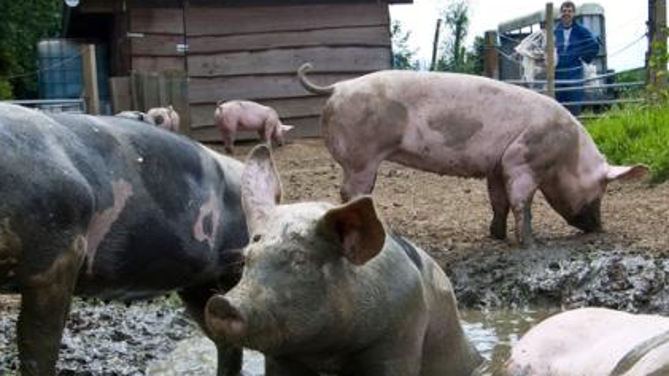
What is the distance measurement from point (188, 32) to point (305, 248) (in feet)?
46.0

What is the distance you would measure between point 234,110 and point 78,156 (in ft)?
39.2

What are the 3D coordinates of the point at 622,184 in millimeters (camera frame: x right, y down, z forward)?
(2779, -33, 9954)

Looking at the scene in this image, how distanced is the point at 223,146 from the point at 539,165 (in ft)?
30.8

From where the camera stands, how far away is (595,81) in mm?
17822

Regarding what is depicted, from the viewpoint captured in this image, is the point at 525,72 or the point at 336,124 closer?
the point at 336,124

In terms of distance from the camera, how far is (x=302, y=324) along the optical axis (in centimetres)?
321

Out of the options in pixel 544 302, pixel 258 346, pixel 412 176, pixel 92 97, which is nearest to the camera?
pixel 258 346

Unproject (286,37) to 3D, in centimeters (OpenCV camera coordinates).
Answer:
(-76, -243, 1718)

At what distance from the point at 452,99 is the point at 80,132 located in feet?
13.0

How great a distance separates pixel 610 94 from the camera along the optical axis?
62.8 feet

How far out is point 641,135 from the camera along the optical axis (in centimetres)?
1092

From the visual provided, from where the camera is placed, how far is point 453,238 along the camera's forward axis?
305 inches

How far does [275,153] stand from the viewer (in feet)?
50.9

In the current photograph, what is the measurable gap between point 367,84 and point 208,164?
3070mm

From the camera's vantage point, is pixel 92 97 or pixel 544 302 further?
pixel 92 97

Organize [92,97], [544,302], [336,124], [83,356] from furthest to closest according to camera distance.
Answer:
[92,97] → [336,124] → [544,302] → [83,356]

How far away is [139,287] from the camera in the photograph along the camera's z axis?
4147 millimetres

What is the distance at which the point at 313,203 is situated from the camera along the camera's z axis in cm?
358

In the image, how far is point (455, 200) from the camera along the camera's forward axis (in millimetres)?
9969

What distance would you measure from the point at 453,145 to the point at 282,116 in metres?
10.0

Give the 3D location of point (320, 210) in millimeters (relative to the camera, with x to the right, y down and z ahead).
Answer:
(-45, 74, 3440)
